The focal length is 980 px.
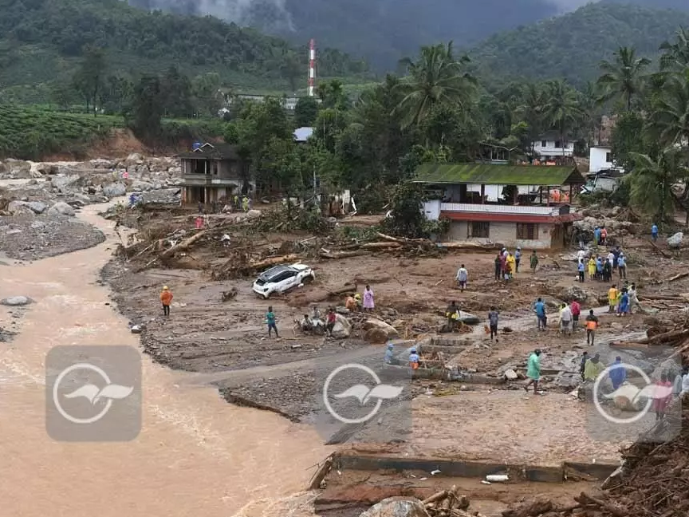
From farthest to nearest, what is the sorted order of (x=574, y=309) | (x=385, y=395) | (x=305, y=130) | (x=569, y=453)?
(x=305, y=130) → (x=574, y=309) → (x=385, y=395) → (x=569, y=453)

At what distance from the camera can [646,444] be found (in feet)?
53.6

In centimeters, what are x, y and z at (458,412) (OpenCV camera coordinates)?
(246, 330, 2073)

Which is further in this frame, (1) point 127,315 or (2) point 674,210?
(2) point 674,210

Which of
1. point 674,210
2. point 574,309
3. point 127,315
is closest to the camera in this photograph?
point 574,309

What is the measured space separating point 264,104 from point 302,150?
446 cm

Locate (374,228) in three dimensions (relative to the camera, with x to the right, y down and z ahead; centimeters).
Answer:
(152, -144, 4774)

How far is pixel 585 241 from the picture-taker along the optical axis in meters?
46.3

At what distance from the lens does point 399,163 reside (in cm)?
6032

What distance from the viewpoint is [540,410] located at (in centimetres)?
2046

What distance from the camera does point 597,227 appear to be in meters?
48.9

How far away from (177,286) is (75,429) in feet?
56.0

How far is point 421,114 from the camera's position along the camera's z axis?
56668mm

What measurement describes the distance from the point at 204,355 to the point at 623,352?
1136 cm

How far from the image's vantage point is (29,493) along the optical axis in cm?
1800

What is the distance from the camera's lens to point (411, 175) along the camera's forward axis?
5492 centimetres

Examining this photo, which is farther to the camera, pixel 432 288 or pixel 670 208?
pixel 670 208

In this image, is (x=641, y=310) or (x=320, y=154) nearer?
(x=641, y=310)

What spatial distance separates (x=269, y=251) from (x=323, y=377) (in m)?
19.8

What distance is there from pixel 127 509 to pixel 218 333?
13334 millimetres

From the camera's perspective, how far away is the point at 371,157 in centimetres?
6258

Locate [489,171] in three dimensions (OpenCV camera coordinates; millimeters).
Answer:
(7043, -4247, 47157)

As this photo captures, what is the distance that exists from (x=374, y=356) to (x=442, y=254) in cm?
1719
